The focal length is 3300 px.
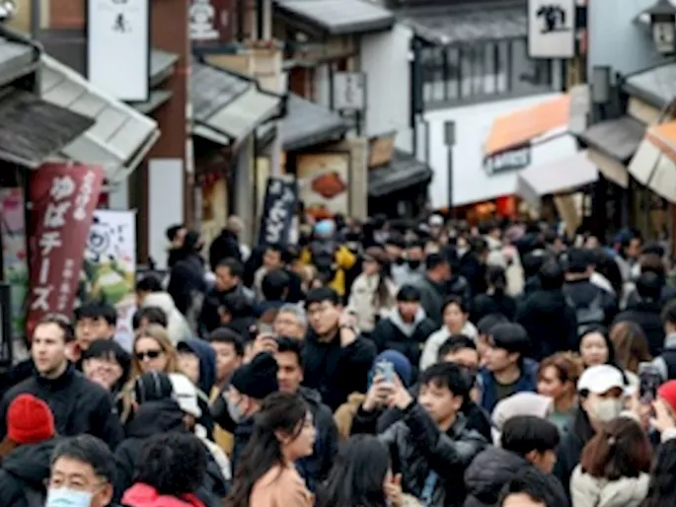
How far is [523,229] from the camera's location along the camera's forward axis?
51.3 metres

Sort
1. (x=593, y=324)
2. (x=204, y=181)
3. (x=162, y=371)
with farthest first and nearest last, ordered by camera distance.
(x=204, y=181)
(x=593, y=324)
(x=162, y=371)

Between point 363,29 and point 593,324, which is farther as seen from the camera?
point 363,29

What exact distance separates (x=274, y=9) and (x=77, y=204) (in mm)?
31990

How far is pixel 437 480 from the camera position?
14.0 meters

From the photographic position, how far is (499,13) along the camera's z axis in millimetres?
79647

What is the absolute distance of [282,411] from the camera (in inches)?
519

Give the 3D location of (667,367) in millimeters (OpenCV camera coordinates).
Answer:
(1822, 630, 18219)

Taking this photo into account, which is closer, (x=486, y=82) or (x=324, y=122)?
(x=324, y=122)

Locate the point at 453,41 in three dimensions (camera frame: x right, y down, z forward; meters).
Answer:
(2.59, -4.74, 73.90)

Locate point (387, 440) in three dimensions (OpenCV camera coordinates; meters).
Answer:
(0.21, 0.79, 13.99)

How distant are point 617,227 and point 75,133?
32361 mm

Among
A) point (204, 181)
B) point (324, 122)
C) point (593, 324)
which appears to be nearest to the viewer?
point (593, 324)

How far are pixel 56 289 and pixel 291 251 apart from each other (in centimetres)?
698

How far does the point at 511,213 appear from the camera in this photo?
255 feet

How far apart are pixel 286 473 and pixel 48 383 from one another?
9.42 ft

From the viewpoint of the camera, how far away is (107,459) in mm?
11289

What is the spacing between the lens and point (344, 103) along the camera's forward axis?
64774 millimetres

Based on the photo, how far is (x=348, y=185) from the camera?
6051 centimetres

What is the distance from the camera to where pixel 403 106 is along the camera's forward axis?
70331mm

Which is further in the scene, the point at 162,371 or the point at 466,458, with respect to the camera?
the point at 162,371

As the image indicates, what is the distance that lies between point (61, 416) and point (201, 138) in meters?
27.3

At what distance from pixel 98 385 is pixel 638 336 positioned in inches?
170
